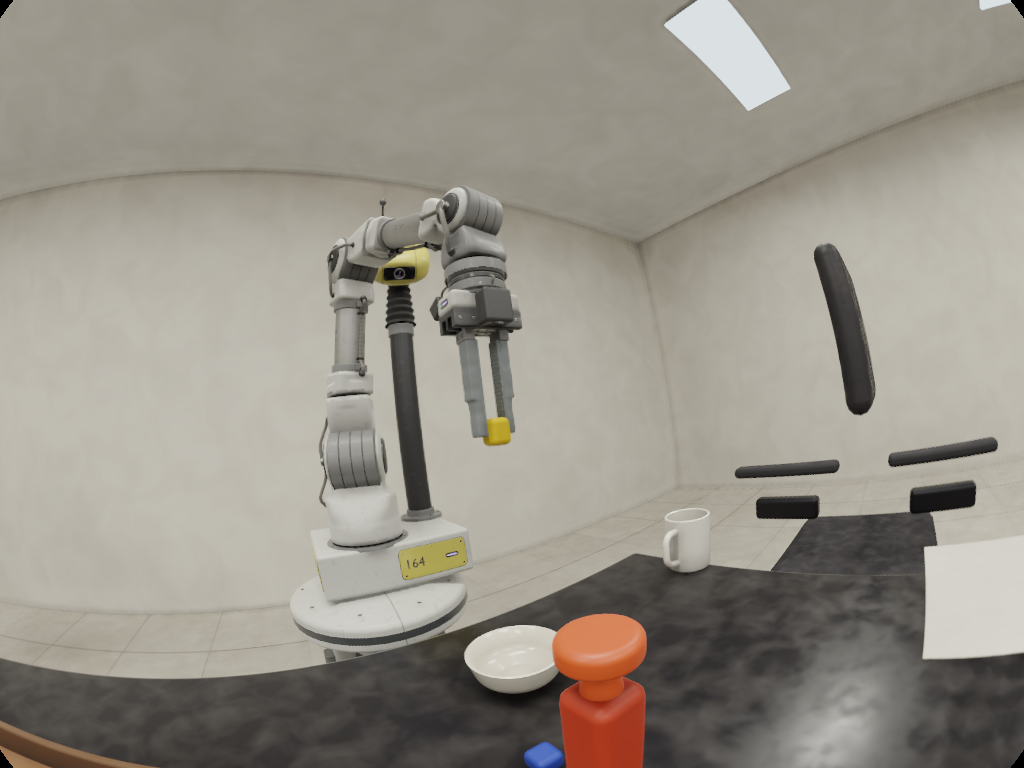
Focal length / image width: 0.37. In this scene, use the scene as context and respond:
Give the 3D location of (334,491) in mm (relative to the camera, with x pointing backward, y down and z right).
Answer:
(-572, 181, -298)

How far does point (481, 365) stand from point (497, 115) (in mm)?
2011

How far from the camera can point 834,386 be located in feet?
9.096

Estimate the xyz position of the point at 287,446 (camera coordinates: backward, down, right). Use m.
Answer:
(-2.207, 0.417, -1.499)

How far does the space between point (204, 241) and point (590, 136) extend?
3.136 meters

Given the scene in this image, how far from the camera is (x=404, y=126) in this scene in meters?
2.276

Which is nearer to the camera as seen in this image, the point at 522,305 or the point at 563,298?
the point at 522,305

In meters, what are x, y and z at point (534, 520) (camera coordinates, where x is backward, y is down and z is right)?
(-3.164, 1.192, 0.196)

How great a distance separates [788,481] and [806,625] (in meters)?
3.963

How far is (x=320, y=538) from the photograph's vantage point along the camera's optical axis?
0.603 meters

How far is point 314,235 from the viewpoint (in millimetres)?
2502

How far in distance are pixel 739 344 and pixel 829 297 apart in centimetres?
331.1

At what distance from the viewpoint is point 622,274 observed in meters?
4.442

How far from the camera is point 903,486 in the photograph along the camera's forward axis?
1.907 metres

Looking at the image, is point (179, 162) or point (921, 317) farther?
point (921, 317)

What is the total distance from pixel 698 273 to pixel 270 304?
439.4cm

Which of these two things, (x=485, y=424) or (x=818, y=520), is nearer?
(x=485, y=424)

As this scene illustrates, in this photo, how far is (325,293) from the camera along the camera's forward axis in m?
2.506

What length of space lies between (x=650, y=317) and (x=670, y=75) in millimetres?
3093

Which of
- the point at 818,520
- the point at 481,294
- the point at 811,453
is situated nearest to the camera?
the point at 481,294

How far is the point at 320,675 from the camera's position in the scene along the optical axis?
0.330m

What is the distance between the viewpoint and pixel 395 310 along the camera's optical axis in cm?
78.3

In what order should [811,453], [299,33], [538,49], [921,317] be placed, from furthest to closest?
[811,453], [921,317], [538,49], [299,33]
